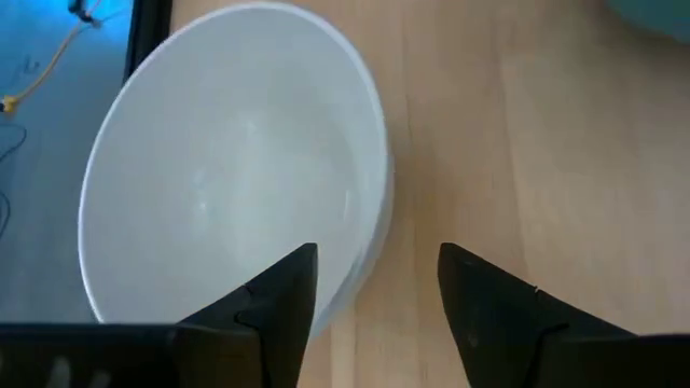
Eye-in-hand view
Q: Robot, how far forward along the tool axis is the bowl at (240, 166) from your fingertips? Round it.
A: 0.09 metres
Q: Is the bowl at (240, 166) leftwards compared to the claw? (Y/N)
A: Y
